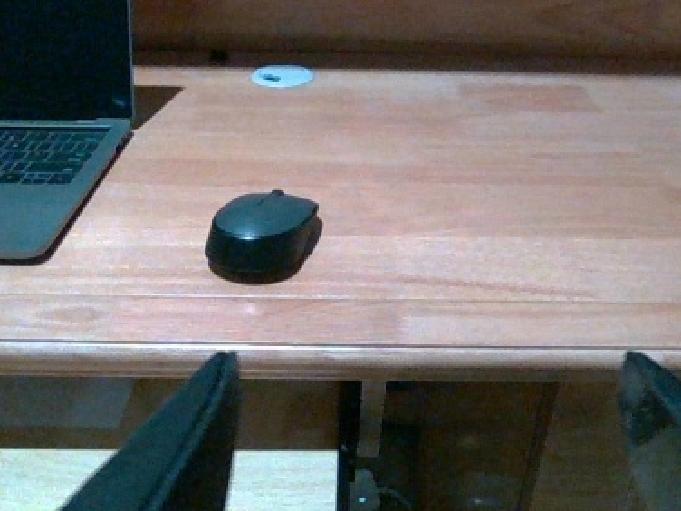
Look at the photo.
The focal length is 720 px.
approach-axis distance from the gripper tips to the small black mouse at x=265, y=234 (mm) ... 286
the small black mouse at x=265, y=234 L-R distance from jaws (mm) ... left: 62
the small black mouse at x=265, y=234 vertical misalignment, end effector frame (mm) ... down: 156
